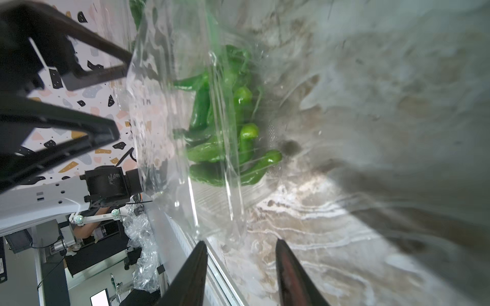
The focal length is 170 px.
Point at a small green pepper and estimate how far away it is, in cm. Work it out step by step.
Location: (250, 175)
Edge pixels: (241, 184), (280, 152)
Size in the image = √((280 - 241)² + (184 - 152)²) = 50 px
Physical size ≈ 3.7 cm
Distance = focal length × physical size / size in the image = 170 × 3.7 / 50 = 12.6 cm
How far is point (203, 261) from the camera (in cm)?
8.5
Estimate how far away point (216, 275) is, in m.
0.280
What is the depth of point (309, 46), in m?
0.101
